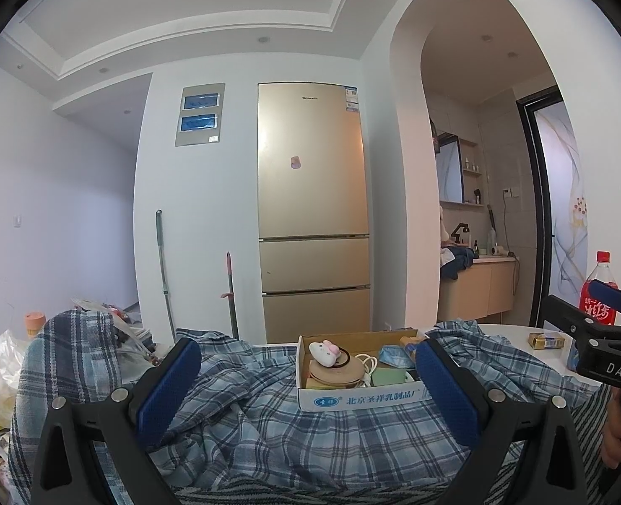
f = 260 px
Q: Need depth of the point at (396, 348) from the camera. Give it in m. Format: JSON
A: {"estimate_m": 0.427}
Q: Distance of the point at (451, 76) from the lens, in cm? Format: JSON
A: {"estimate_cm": 153.5}
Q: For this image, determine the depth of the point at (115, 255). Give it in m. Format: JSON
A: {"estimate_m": 2.738}
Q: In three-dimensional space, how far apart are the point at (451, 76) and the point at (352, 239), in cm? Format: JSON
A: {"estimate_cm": 175.8}
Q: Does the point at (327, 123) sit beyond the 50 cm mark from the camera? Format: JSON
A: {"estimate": true}
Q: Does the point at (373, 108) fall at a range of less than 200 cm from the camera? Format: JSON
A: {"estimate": true}
